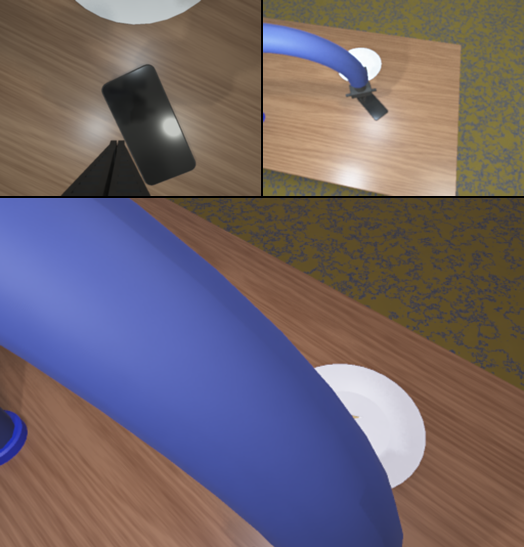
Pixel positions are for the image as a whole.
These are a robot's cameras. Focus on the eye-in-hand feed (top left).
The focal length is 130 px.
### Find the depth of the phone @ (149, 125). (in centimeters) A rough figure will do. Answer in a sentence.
Seen from the camera, the phone @ (149, 125) lies at a depth of 16 cm.

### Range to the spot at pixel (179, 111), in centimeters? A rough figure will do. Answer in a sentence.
The spot at pixel (179, 111) sits 17 cm from the camera.

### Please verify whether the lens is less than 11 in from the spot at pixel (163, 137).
yes

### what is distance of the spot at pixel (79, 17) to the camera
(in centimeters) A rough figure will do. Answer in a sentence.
The range from the camera to the spot at pixel (79, 17) is 16 cm.

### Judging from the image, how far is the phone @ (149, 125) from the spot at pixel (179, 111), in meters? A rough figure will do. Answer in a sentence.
The estimated distance from the spot at pixel (179, 111) to the phone @ (149, 125) is 0.05 m.

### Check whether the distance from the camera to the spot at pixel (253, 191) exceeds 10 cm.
yes

